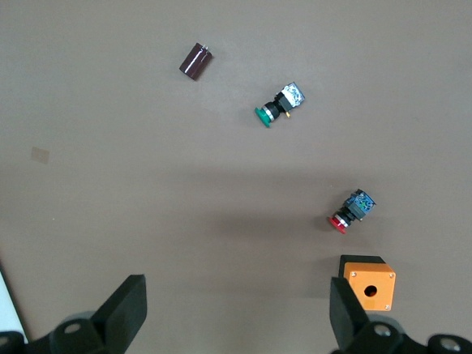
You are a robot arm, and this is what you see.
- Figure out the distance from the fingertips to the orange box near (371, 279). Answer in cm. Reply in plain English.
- It measures 42.3 centimetres.
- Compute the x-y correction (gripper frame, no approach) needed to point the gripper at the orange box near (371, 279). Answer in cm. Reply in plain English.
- Move 19.7 centimetres right and 16.4 centimetres down.
